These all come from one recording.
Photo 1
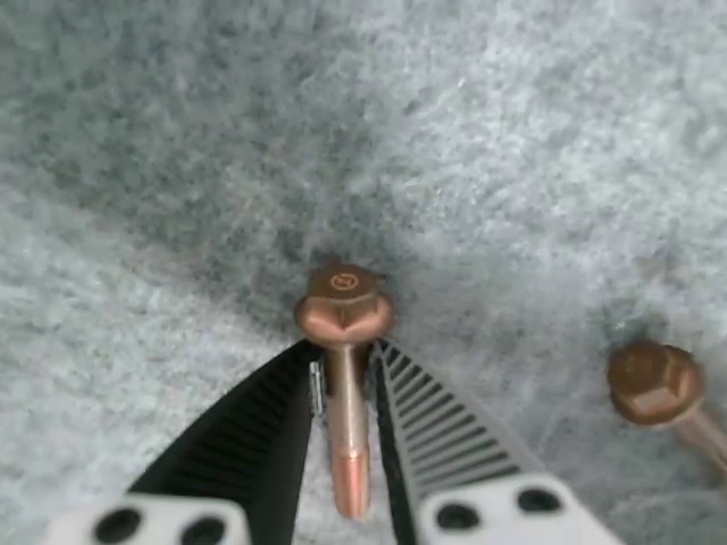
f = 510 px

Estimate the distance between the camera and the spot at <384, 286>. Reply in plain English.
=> The camera is 11.7 cm from the spot at <384, 286>.
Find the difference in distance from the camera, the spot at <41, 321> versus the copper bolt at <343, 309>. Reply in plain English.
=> 2.2 cm, approximately.
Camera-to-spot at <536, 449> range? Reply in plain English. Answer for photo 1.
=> Maybe 13.7 cm.
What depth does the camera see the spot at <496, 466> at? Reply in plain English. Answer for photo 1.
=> 8.0 cm, roughly.
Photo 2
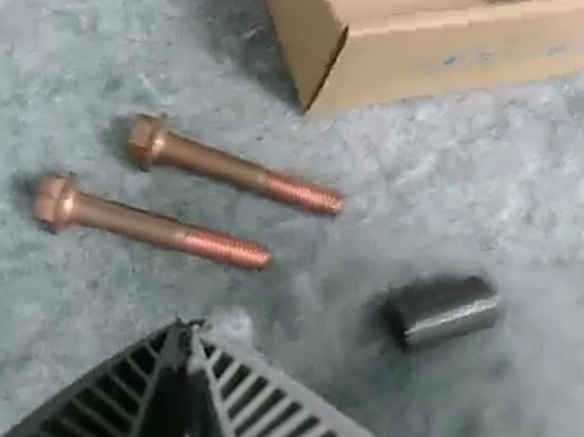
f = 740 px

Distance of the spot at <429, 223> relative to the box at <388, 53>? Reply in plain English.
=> Roughly 6.2 cm.
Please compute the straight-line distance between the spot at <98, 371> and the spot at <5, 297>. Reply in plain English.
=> Estimated: 12.3 cm.
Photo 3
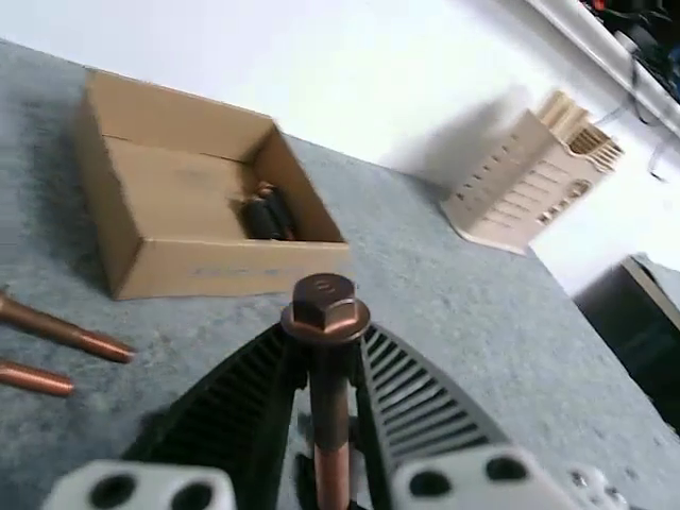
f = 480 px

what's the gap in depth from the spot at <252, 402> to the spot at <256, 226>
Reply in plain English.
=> 29.0 cm more distance.
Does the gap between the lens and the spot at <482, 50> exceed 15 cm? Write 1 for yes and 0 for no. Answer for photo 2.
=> 1
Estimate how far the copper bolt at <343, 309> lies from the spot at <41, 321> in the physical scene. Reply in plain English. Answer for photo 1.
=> Approximately 7.7 cm.
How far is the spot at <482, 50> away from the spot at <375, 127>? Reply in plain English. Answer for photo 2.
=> roughly 4.4 cm
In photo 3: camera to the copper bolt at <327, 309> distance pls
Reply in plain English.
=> Its depth is about 11.1 cm.
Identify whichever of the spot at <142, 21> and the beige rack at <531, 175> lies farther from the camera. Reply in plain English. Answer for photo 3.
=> I think the beige rack at <531, 175>.
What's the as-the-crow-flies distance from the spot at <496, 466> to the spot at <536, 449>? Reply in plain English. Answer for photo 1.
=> Around 6.5 cm.
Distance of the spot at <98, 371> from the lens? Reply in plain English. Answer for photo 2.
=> Roughly 11.3 cm from the viewpoint.
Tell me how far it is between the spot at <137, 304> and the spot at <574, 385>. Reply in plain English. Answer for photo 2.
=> 14.5 cm or so.
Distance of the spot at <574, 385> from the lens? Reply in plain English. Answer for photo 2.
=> Close to 25.2 cm.
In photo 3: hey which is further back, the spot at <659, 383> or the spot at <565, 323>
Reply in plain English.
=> The spot at <659, 383> is further away.
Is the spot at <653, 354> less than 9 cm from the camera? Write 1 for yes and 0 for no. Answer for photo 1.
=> 0
